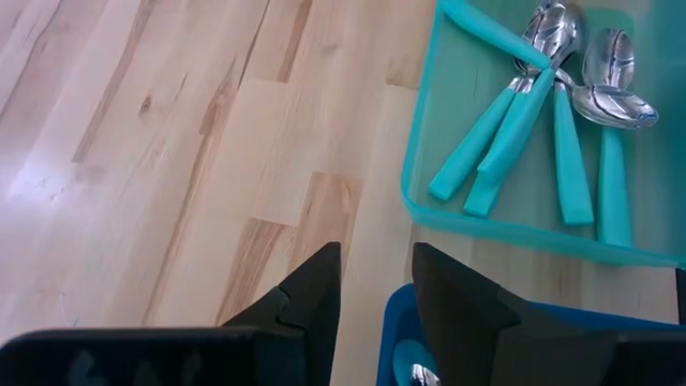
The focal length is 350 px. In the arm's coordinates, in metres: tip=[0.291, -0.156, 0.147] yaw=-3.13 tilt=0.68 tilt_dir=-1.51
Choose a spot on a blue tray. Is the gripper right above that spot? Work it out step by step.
Blue tray: pixel (393, 323)
Where the gripper would land: (368, 291)
Error right in the image ≈ 0.018 m
Error up in the image ≈ -0.022 m
Image right, in the arm's axes = (cos(yaw), sin(yaw)) = (cos(-3.13), sin(-3.13)) = (-1.000, -0.012)
Image up, in the arm's axes = (-sin(yaw), cos(yaw)) = (0.012, -1.000)
Move = error right * image right + error up * image up = 0.018 * (-1.000, -0.012) + (-0.022) * (0.012, -1.000) = (-0.018, 0.022) m
Goal = tip + move = (0.291, -0.156) + (-0.018, 0.022) = (0.273, -0.134) m
Length of the move = sqrt((-0.018)^2 + 0.022^2) = 0.028 m
Lined up (within 0.02 m)? 0.028 >= 0.02, so no
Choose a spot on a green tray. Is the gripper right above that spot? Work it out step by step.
Green tray: pixel (417, 161)
Where the gripper would land: (368, 291)
Error right in the image ≈ 0.042 m
Error up in the image ≈ 0.103 m
Image right, in the arm's axes = (cos(yaw), sin(yaw)) = (cos(-3.13), sin(-3.13)) = (-1.000, -0.012)
Image up, in the arm's axes = (-sin(yaw), cos(yaw)) = (0.012, -1.000)
Move = error right * image right + error up * image up = 0.042 * (-1.000, -0.012) + 0.103 * (0.012, -1.000) = (-0.041, -0.104) m
Goal = tip + move = (0.291, -0.156) + (-0.041, -0.104) = (0.250, -0.260) m
Length of the move = sqrt((-0.041)^2 + (-0.104)^2) = 0.112 m
Lined up (within 0.02 m)? 0.112 >= 0.02, so no
